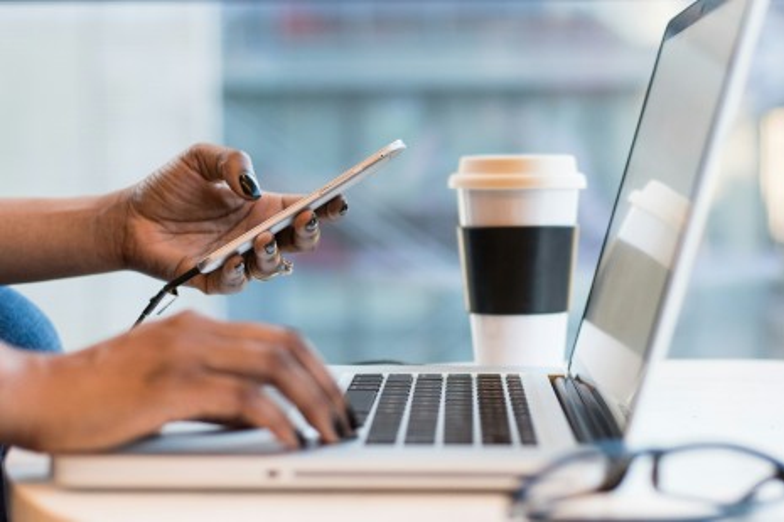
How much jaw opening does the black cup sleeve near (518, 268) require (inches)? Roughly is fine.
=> 3 in
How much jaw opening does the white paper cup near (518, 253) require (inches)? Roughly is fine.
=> 3 in
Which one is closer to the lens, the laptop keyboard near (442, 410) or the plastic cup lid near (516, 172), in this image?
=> the laptop keyboard
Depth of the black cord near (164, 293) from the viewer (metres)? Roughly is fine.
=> 1.16 m
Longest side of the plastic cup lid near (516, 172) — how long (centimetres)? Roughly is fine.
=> 9 cm
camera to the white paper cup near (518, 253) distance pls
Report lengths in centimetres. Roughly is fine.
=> 128 cm
